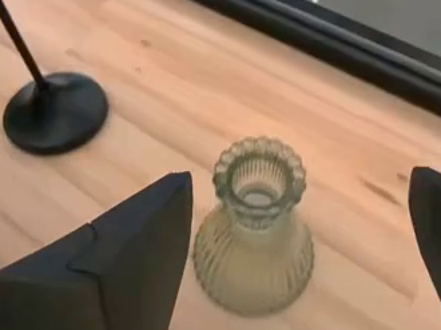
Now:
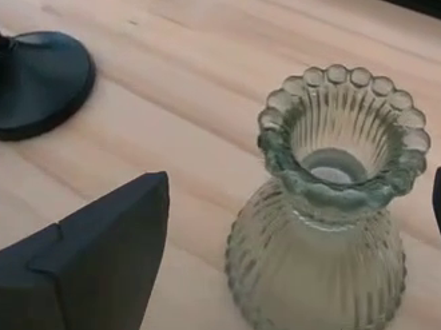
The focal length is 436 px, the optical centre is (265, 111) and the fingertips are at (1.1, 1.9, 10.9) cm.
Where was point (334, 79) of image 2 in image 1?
[260, 145]
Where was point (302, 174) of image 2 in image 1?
[235, 199]
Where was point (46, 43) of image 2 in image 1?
[73, 83]
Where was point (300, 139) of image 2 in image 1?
[237, 179]
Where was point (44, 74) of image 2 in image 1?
[72, 108]
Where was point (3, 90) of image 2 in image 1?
[41, 118]
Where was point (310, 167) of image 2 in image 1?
[245, 194]
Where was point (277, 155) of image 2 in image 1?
[222, 188]
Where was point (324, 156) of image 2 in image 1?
[254, 188]
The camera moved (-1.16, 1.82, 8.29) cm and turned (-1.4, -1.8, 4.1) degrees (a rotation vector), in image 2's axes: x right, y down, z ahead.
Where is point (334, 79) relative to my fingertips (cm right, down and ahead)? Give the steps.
Same point in image 1: (260, 145)
Lens distortion: small
With the camera's turn undone = (260, 145) rotated by (1.4, 1.8, -4.1) degrees = (276, 134)
Parallax in x = 276 − 334 = -58 px
Pixels from centre = 276 − 265 = 11 px
Depth = (focal length × move right − pixels from centre × move ahead) ÷ parallax = (436 × (-1.16) − 11 × 8.29) ÷ (-58) = (-505.76 − 91.19) ÷ (-58) = -596.95 ÷ (-58) = 10.3 cm
Right of the camera = (x − centre x) × depth ÷ focal length = (334 − 265) × 10.3 ÷ 436 = 1.6 cm
Down from the camera = (y − centre y) × depth ÷ focal length = (79 − 111) × 10.3 ÷ 436 = -0.8 cm
Offset = (right, down, depth) − fingertips = (1.6, -0.8, 10.3) − (1.1, 1.9, 10.9) = (0.5, -2.7, -0.6) cm
Between the fingers? no
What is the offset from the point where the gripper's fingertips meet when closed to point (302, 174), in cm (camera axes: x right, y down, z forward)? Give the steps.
Same point in image 1: (235, 199)
Lens distortion: small
With the camera's turn undone = (235, 199) rotated by (1.4, 1.8, -4.1) degrees = (255, 189)
Parallax in x = 255 − 302 = -47 px
Pixels from centre = 255 − 265 = -10 px
Depth = (focal length × move right − pixels from centre × move ahead) ÷ parallax = (436 × (-1.16) − (-10) × 8.29) ÷ (-47) = (-505.76 − (-82.9)) ÷ (-47) = -422.86 ÷ (-47) = 9.0 cm
Right of the camera = (x − centre x) × depth ÷ focal length = (302 − 265) × 9.0 ÷ 436 = 0.8 cm
Down from the camera = (y − centre y) × depth ÷ focal length = (174 − 111) × 9.0 ÷ 436 = 1.3 cm
Offset = (right, down, depth) − fingertips = (0.8, 1.3, 9.0) − (1.1, 1.9, 10.9) = (-0.3, -0.6, -1.9) cm
Between the fingers? maybe
